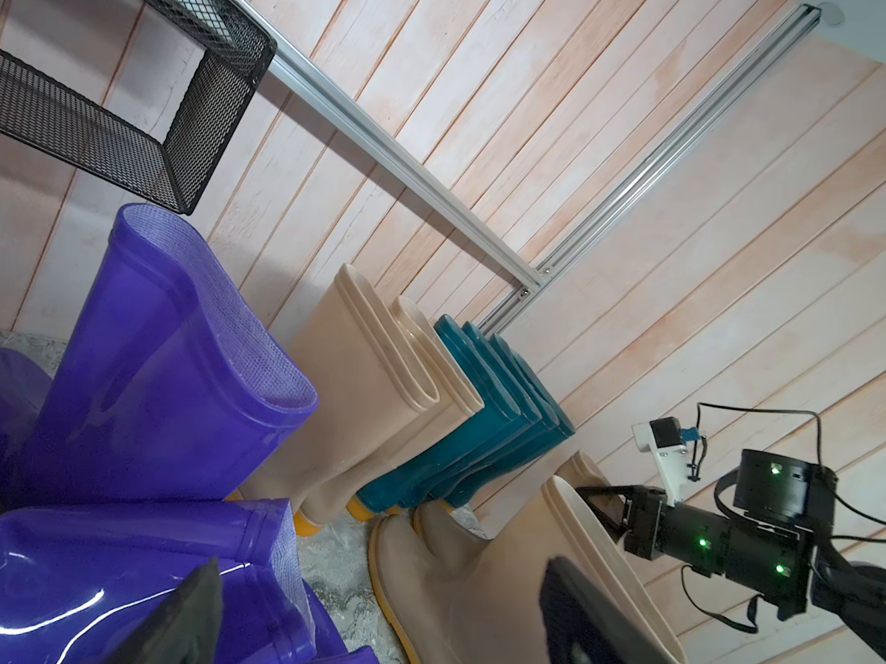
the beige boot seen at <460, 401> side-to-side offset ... right 8.0 centimeters
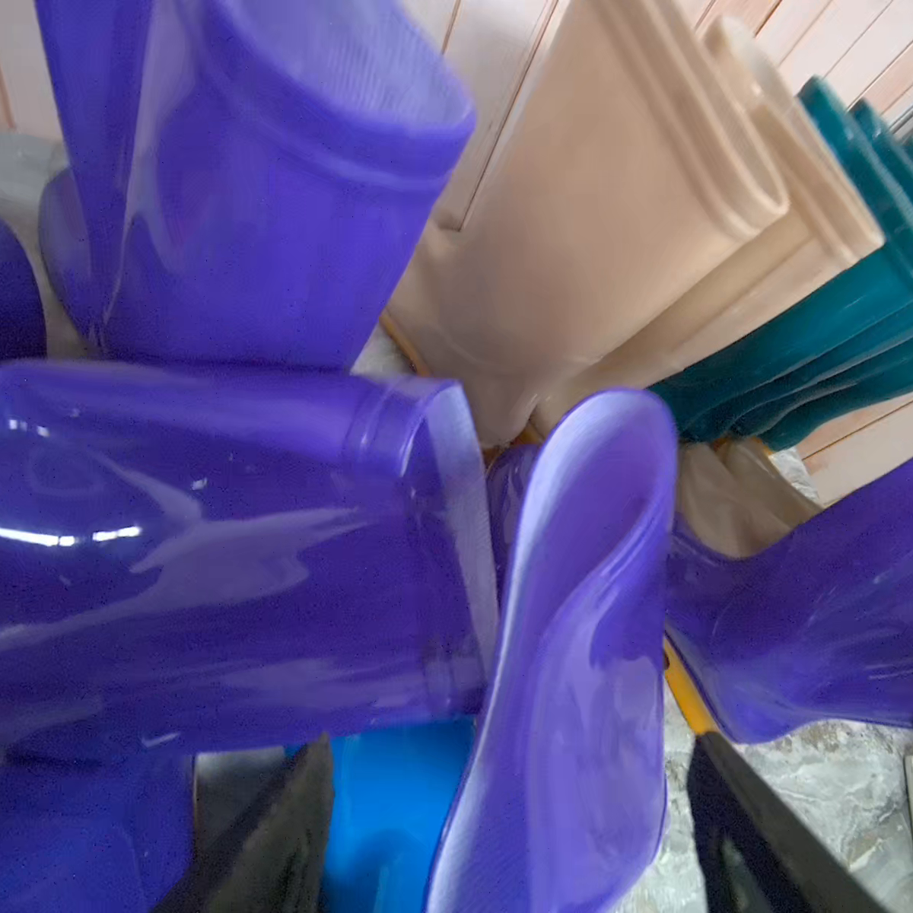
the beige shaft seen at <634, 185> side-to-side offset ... right 5.6 centimeters
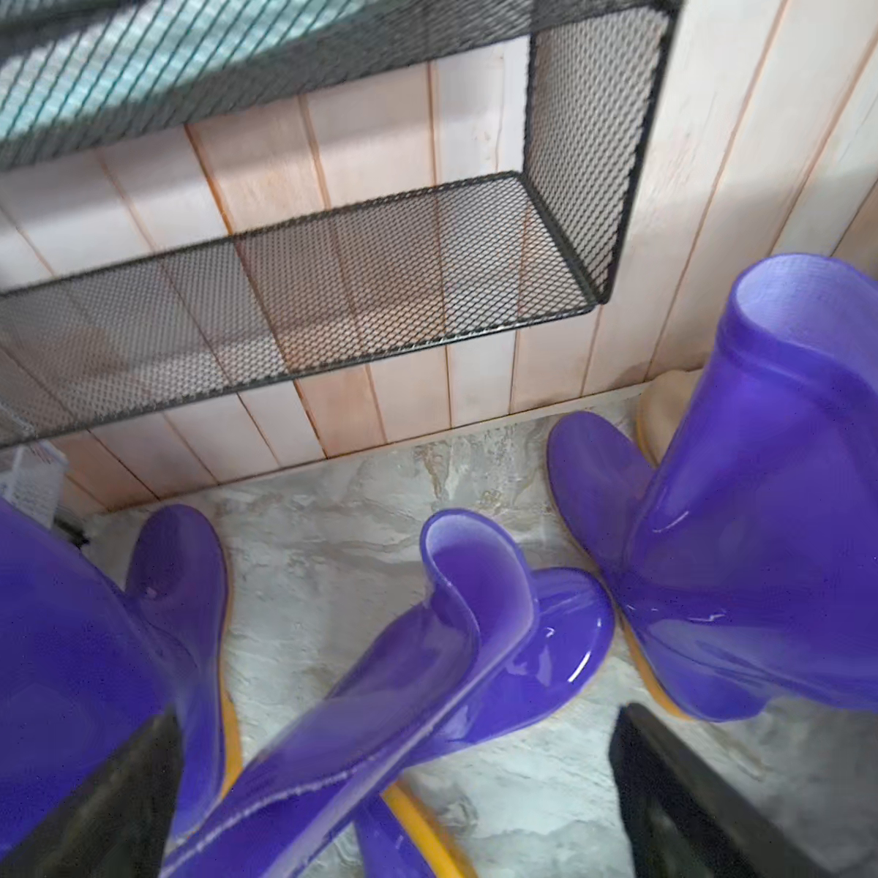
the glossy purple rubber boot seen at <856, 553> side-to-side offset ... right 15.8 centimeters
